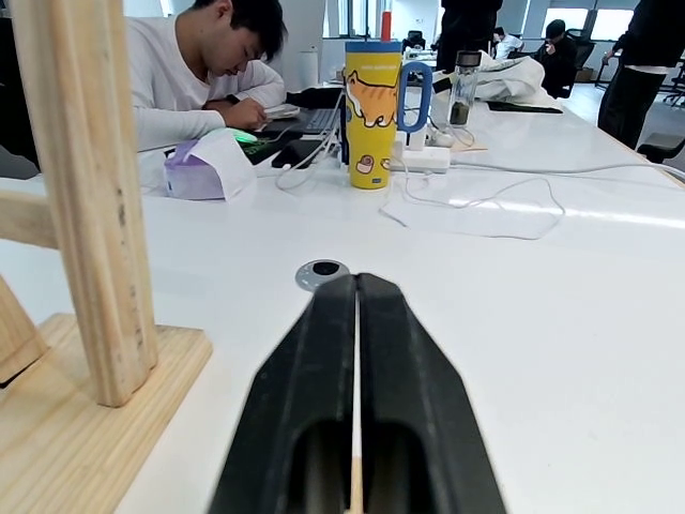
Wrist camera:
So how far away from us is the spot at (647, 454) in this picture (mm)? The depth is 193 mm.
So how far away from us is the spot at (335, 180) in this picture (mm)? The depth is 609 mm.
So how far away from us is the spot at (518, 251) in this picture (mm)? The depth is 392 mm.
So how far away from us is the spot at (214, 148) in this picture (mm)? The depth is 531 mm.
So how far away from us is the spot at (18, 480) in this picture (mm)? The depth is 160 mm.
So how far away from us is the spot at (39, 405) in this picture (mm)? The depth is 195 mm.
